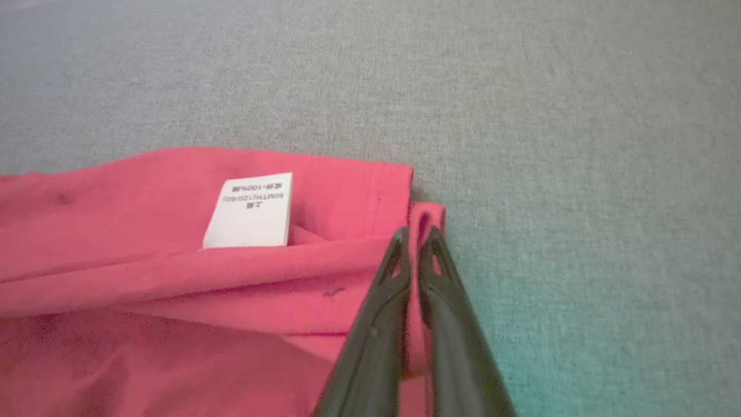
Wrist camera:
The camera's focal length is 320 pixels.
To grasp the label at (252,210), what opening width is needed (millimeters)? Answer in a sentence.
From the image, the width of the label at (252,210) is estimated at 28 mm.
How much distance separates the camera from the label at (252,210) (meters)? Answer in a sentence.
The distance from the camera to the label at (252,210) is 0.111 m.
